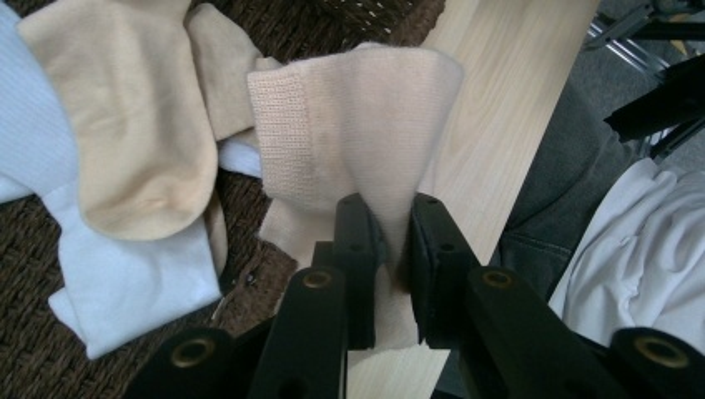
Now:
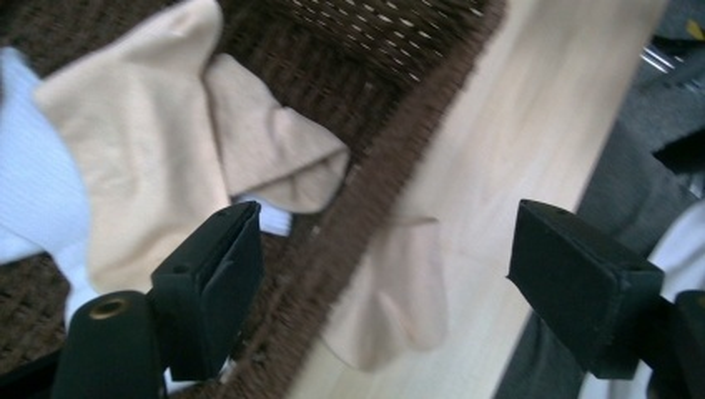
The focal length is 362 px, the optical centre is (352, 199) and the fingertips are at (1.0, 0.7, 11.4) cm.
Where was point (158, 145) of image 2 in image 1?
[146, 86]
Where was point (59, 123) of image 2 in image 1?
[44, 61]
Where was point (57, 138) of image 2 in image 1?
[42, 77]
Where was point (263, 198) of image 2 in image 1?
[247, 143]
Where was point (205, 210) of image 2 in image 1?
[193, 153]
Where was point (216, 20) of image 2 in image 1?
out of view
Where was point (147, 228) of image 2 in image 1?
[137, 168]
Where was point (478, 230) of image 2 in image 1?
[447, 177]
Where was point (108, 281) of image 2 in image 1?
[100, 220]
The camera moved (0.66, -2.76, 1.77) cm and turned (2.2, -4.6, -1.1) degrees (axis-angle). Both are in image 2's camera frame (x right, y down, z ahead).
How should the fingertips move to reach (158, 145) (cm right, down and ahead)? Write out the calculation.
Match in image 1: (146, 86)
Lens distortion: small
With the camera's turn undone = (146, 86) rotated by (-2.2, 4.6, 1.1) degrees = (187, 102)
Parallax in y = 102 − 145 = -43 px
Pixels from centre = 102 − 199 = -97 px
Depth = (focal length × move down − pixels from centre × move ahead) / parallax = (362 × (-2.76) − (-97) × 1.77) / (-43) = (-999.12 − (-171.69)) / (-43) = -827.43 / (-43) = 19.2 cm
Right of the camera = (x − centre x) × depth / focal length = (158 − 352) × 19.2 / 362 = -10.3 cm
Down from the camera = (y − centre y) × depth / focal length = (145 − 199) × 19.2 / 362 = -2.9 cm
From the fingertips = (right, down, depth) − fingertips = (-10.3, -2.9, 19.2) − (1.0, 0.7, 11.4) = (-11.3, -3.6, 7.8) cm
Between the fingers? no
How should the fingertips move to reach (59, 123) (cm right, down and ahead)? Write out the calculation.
Match in image 1: (44, 61)
Lens distortion: small
With the camera's turn undone = (44, 61) rotated by (-2.2, 4.6, 1.1) degrees = (97, 79)
Parallax in y = 79 − 123 = -44 px
Pixels from centre = 79 − 199 = -120 px
Depth = (focal length × move down − pixels from centre × move ahead) / parallax = (362 × (-2.76) − (-120) × 1.77) / (-44) = (-999.12 − (-212.4)) / (-44) = -786.72 / (-44) = 17.9 cm
Right of the camera ≈ -14.7 cm
Down from the camera ≈ -3.8 cm
From the fingertips = (right, down, depth) − fingertips = (-14.7, -3.8, 17.9) − (1.0, 0.7, 11.4) = (-15.7, -4.5, 6.5) cm
Between the fingers? no
